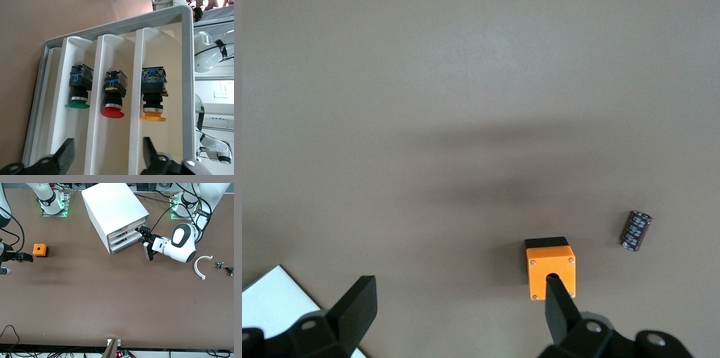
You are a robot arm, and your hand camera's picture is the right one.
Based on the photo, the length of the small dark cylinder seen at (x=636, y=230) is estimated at 6.8 cm.
